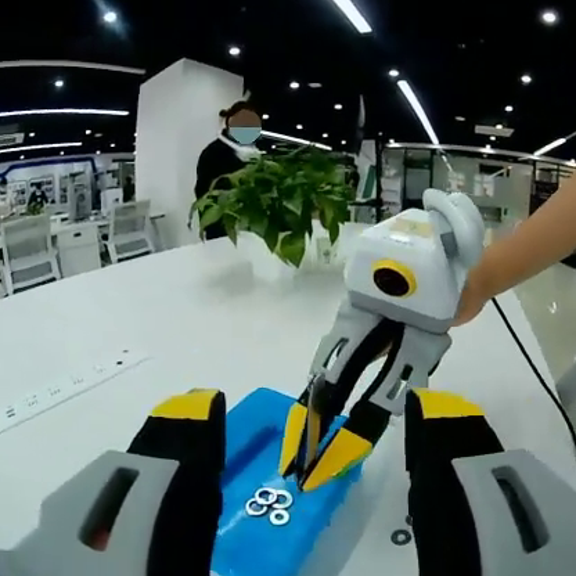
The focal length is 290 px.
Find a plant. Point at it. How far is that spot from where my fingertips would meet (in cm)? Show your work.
Where the fingertips would meet: pixel (321, 398), depth ≈ 11.6 cm
Plant: pixel (274, 197), depth ≈ 60.3 cm
Forward = object depth − fingertip depth = 60.3 − 11.6 = 48.7 cm
Right of the fingertips ≈ -8.5 cm
Down from the fingertips ≈ -19.3 cm
Total distance = √(forward² + right² + down²) = √(48.7² + (-8.5)² + (-19.3)²) = 53.1 cm
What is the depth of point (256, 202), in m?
0.63
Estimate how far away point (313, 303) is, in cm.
59.9
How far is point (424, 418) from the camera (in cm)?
7.9
